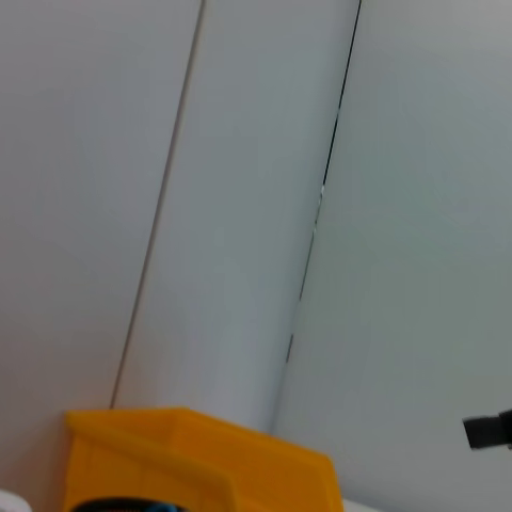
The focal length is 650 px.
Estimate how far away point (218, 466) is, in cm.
62.0
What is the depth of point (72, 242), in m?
0.527
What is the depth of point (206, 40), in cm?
65.1
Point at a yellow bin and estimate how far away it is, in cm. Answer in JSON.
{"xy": [182, 458], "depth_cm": 49.4}
